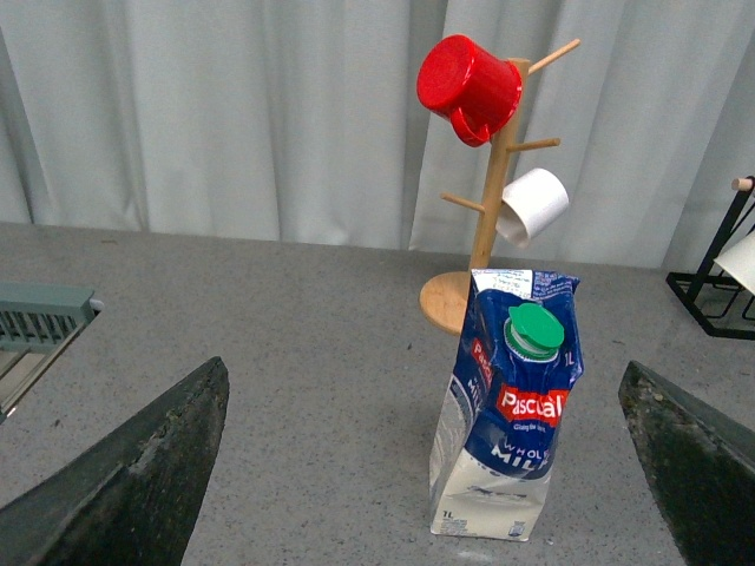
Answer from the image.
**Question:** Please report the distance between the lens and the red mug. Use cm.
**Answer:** ~39 centimetres

